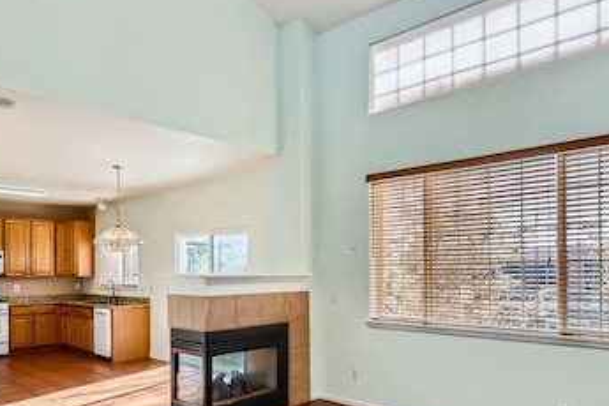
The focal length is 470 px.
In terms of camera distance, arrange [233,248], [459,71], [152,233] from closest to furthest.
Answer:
[459,71]
[233,248]
[152,233]

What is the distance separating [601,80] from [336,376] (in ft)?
11.7

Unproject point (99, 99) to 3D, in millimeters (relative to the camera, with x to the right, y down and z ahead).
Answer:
(-1536, -747, 3869)

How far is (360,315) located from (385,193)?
1240 millimetres

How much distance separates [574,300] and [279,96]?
359 centimetres

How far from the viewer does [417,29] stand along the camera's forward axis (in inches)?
181

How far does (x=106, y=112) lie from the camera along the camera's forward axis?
392cm

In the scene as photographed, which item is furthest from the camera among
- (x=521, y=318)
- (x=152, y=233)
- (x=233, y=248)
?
(x=152, y=233)

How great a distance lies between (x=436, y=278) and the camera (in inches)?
162

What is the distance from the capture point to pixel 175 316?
448 centimetres

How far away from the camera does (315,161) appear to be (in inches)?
207

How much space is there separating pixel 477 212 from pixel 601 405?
172cm

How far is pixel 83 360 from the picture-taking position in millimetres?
7215

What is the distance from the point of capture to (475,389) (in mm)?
3696

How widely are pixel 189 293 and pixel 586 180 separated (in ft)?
11.2

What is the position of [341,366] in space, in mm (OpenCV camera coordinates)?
(399, 1734, 4759)

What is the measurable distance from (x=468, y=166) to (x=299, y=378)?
2738 millimetres

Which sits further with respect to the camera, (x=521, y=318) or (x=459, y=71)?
(x=459, y=71)

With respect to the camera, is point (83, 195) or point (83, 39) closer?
point (83, 39)

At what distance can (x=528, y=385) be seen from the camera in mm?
3402

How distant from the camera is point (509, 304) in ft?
11.9

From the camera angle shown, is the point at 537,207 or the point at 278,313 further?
the point at 278,313

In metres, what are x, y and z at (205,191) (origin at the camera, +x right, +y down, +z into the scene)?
(-1.33, -0.11, 6.70)
